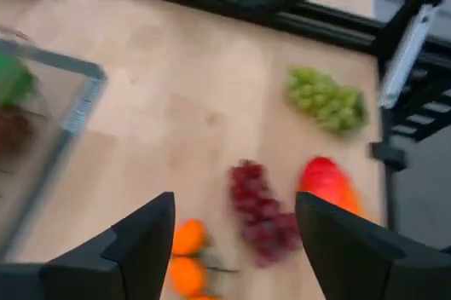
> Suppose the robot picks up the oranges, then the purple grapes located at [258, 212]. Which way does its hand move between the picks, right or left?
right
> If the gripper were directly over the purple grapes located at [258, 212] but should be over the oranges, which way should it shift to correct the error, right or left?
left
